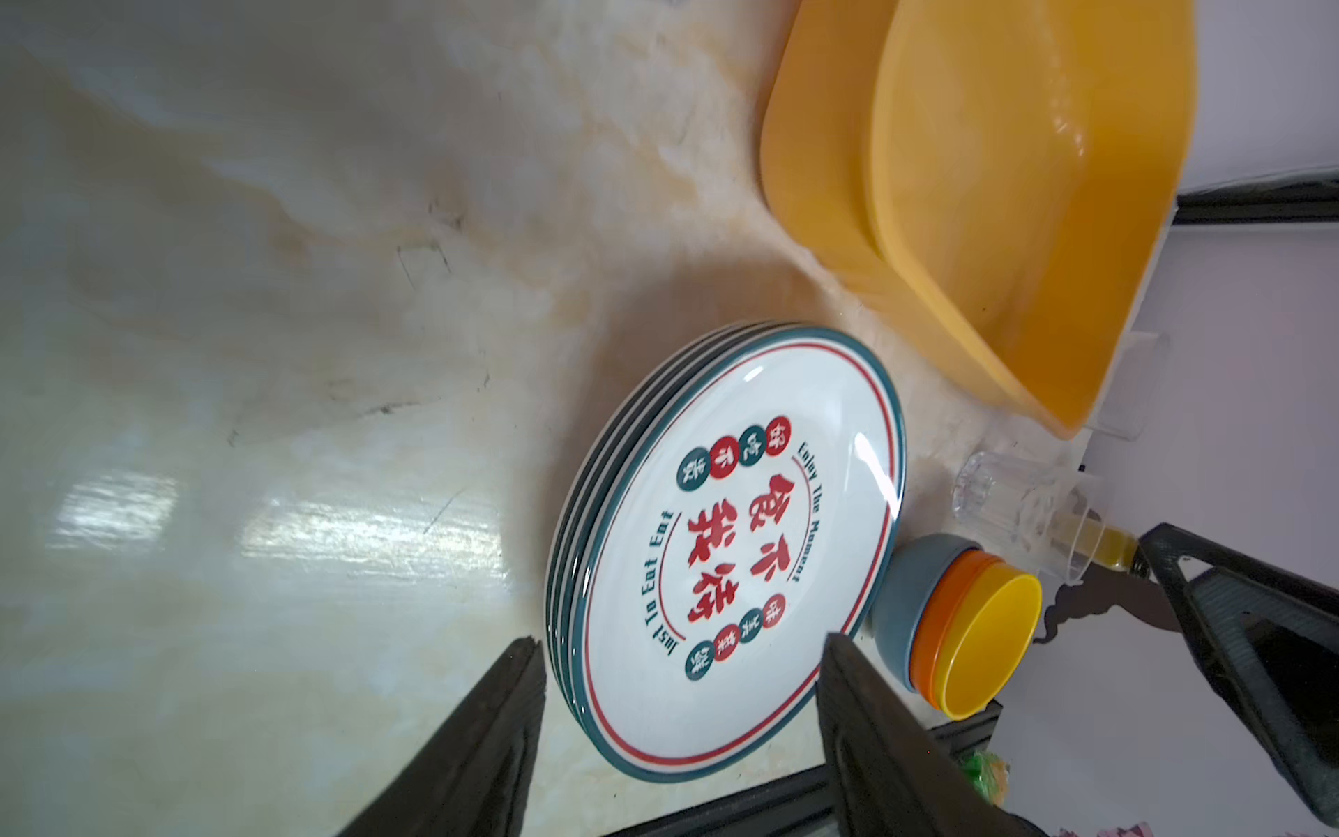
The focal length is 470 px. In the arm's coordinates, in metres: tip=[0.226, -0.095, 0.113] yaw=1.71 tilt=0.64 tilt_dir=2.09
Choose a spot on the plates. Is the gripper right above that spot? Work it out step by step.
Plates: at (724, 552)
Where the gripper would land: (512, 485)
Gap right in the picture ≈ 0.092 m
Gap up in the picture ≈ -0.049 m
Picture right, in the arm's axes = (cos(yaw), sin(yaw)) = (cos(1.71), sin(1.71)) = (-0.139, 0.990)
Picture up, in the arm's axes = (-sin(yaw), cos(yaw)) = (-0.990, -0.139)
Move = gap right × picture right + gap up × picture up = 0.092 × (-0.139, 0.990) + (-0.049) × (-0.990, -0.139) = (0.036, 0.098) m
Goal = tip + move = (0.226, -0.095) + (0.036, 0.098) = (0.262, 0.003) m
Length of the move = √(0.036² + 0.098²) = 0.104 m
Lined up (within 0.02 m)? 0.104 ≥ 0.02, so no
